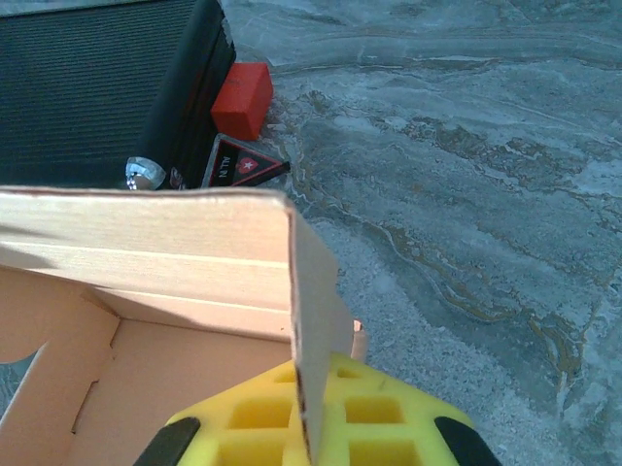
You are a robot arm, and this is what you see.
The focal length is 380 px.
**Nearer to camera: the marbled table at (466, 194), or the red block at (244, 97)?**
the marbled table

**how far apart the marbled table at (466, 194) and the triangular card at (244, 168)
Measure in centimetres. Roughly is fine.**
about 15cm

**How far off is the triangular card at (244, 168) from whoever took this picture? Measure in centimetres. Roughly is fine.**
about 27cm

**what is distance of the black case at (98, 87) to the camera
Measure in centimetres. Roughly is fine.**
about 25cm

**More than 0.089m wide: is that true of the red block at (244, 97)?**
no

